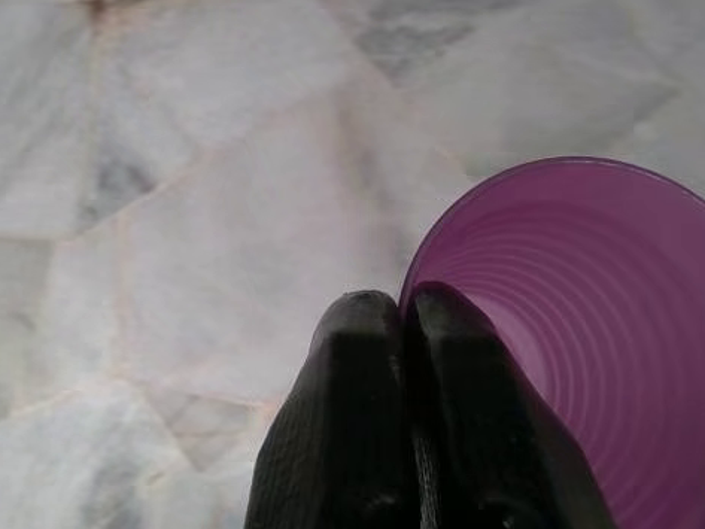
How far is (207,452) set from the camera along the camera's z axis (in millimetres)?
712

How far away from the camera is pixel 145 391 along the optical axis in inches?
28.95

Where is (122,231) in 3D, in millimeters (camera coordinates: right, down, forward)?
(-294, -42, 772)

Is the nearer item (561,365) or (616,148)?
(561,365)

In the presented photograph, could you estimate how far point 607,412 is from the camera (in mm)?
137

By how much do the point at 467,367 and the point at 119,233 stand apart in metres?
0.771

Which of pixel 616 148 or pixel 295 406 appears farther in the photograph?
pixel 616 148

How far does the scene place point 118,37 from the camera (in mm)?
813

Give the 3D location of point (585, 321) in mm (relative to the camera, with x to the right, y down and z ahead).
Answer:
(55, 14, 142)

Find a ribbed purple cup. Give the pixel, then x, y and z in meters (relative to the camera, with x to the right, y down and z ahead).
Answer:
[623,376], at (0.062, 0.026, 0.136)

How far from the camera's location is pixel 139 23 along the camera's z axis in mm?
810

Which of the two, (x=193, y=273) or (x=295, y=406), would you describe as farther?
(x=193, y=273)

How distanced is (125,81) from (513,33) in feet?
1.687

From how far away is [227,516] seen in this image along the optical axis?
0.700 meters

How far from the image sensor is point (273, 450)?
0.066 m

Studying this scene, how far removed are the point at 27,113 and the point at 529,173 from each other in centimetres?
87.5

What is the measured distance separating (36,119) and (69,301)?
25.9 centimetres

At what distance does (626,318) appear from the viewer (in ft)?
0.441
